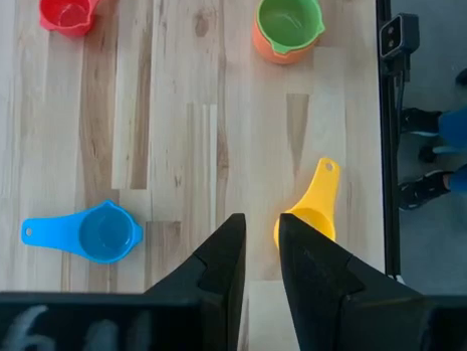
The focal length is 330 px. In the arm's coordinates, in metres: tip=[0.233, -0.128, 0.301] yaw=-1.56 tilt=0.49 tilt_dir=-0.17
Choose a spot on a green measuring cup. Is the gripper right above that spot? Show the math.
Green measuring cup: pixel (288, 13)
Where the gripper would land: (222, 221)
Error right in the picture ~ 0.086 m
Error up in the picture ~ 0.272 m
Picture right, in the arm's axes = (cos(yaw), sin(yaw)) = (cos(-1.56), sin(-1.56)) = (0.011, -1.000)
Picture up, in the arm's axes = (-sin(yaw), cos(yaw)) = (1.000, 0.011)
Move = error right * picture right + error up * picture up = 0.086 * (0.011, -1.000) + 0.272 * (1.000, 0.011) = (0.273, -0.083) m
New position = tip + move = (0.233, -0.128) + (0.273, -0.083) = (0.506, -0.211) m
Length of the move = sqrt(0.273**2 + (-0.083)**2) = 0.285 m
Lined up (within 0.02 m)? 0.285 >= 0.02, so no
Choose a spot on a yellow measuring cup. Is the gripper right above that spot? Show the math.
Yellow measuring cup: pixel (312, 209)
Where the gripper would land: (222, 221)
Error right in the picture ~ 0.106 m
Error up in the picture ~ 0.013 m
Picture right, in the arm's axes = (cos(yaw), sin(yaw)) = (cos(-1.56), sin(-1.56)) = (0.011, -1.000)
Picture up, in the arm's axes = (-sin(yaw), cos(yaw)) = (1.000, 0.011)
Move = error right * picture right + error up * picture up = 0.106 * (0.011, -1.000) + 0.013 * (1.000, 0.011) = (0.014, -0.106) m
New position = tip + move = (0.233, -0.128) + (0.014, -0.106) = (0.247, -0.234) m
Length of the move = sqrt(0.014**2 + (-0.106)**2) = 0.107 m
Lined up (within 0.02 m)? 0.107 >= 0.02, so no
